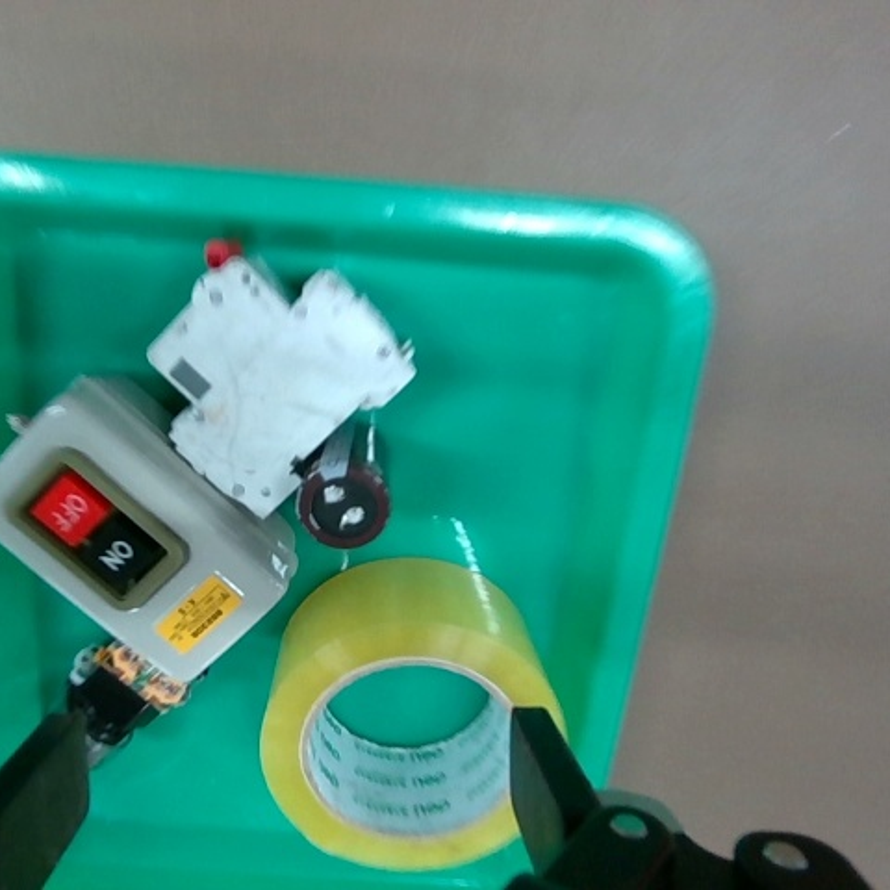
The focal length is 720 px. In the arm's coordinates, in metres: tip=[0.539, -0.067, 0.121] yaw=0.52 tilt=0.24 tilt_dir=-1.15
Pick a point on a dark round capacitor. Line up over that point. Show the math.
Dark round capacitor: pixel (343, 505)
Going straight down, the gripper lands at: (327, 509)
Gap right in the image ~ 0.007 m
Gap up in the image ~ 0.022 m
Image right, in the arm's axes = (cos(yaw), sin(yaw)) = (cos(0.52), sin(0.52)) = (0.868, 0.497)
Image up, in the arm's axes = (-sin(yaw), cos(yaw)) = (-0.497, 0.868)
Move = gap right * image right + gap up * image up = 0.007 * (0.868, 0.497) + 0.022 * (-0.497, 0.868) = (-0.005, 0.023) m
New position = tip + move = (0.539, -0.067) + (-0.005, 0.023) = (0.534, -0.044) m
Length of the move = sqrt((-0.005)**2 + 0.023**2) = 0.024 m
Lined up before moving (within 0.02 m)? 0.024 >= 0.02, so no
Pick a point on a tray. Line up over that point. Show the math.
Tray: pixel (557, 314)
Going straight down, the gripper lands at: (327, 509)
Gap right in the image ~ 0.084 m
Gap up in the image ~ 0.074 m
Image right, in the arm's axes = (cos(yaw), sin(yaw)) = (cos(0.52), sin(0.52)) = (0.868, 0.497)
Image up, in the arm's axes = (-sin(yaw), cos(yaw)) = (-0.497, 0.868)
Move = gap right * image right + gap up * image up = 0.084 * (0.868, 0.497) + 0.074 * (-0.497, 0.868) = (0.036, 0.106) m
New position = tip + move = (0.539, -0.067) + (0.036, 0.106) = (0.575, 0.039) m
Length of the move = sqrt(0.036**2 + 0.106**2) = 0.112 m
Lined up before moving (within 0.02 m)? 0.112 >= 0.02, so no
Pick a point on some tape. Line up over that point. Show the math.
Tape: pixel (392, 807)
Going straight down, the gripper lands at: (327, 509)
Gap right in the image ~ 0.023 m
Gap up in the image ~ -0.116 m
Image right, in the arm's axes = (cos(yaw), sin(yaw)) = (cos(0.52), sin(0.52)) = (0.868, 0.497)
Image up, in the arm's axes = (-sin(yaw), cos(yaw)) = (-0.497, 0.868)
Move = gap right * image right + gap up * image up = 0.023 * (0.868, 0.497) + (-0.116) * (-0.497, 0.868) = (0.078, -0.089) m
New position = tip + move = (0.539, -0.067) + (0.078, -0.089) = (0.617, -0.156) m
Length of the move = sqrt(0.078**2 + (-0.089)**2) = 0.118 m
Lined up before moving (within 0.02 m)? 0.118 >= 0.02, so no
